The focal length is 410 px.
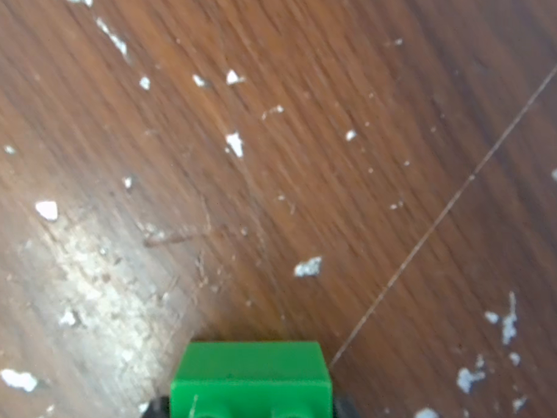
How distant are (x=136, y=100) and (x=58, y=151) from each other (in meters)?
0.02

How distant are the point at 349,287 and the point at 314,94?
4.2 cm

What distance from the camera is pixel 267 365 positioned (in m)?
0.09

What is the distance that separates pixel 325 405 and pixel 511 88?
3.00 inches

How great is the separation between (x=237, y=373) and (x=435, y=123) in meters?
0.07

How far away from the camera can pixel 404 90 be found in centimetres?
9.6

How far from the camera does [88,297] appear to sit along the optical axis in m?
0.10

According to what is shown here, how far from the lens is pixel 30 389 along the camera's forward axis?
96 mm

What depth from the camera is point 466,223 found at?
3.91 inches

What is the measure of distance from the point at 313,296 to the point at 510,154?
5.4 cm

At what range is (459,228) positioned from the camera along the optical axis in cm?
9.9

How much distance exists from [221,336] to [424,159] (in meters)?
0.06

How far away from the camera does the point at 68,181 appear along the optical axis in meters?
0.09

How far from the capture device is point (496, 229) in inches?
3.93

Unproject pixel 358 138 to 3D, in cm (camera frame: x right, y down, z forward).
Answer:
(1.8, -1.5, 9.6)

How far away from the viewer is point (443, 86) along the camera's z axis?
0.10 metres

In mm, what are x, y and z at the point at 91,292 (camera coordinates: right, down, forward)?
(-45, 19, 95)

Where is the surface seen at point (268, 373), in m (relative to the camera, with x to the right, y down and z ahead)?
(-0.002, 0.031, 0.084)
